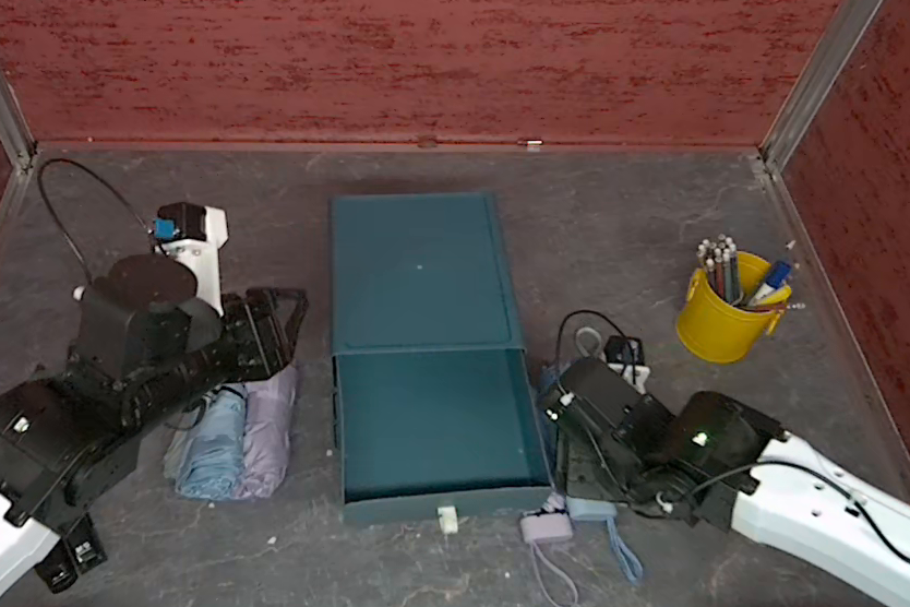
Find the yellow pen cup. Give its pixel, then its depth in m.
(720, 330), 0.951 m
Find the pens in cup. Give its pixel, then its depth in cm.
(719, 254), 89.4 cm
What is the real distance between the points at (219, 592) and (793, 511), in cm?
57.3
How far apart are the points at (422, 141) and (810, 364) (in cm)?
62.3
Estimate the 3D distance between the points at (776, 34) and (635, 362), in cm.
65.2
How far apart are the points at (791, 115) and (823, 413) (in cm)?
46.3
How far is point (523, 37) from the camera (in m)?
1.113
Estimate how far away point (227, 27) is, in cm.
109.5
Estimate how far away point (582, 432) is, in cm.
61.6
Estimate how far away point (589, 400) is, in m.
0.600
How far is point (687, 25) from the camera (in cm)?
109.6
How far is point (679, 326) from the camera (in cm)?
103.2
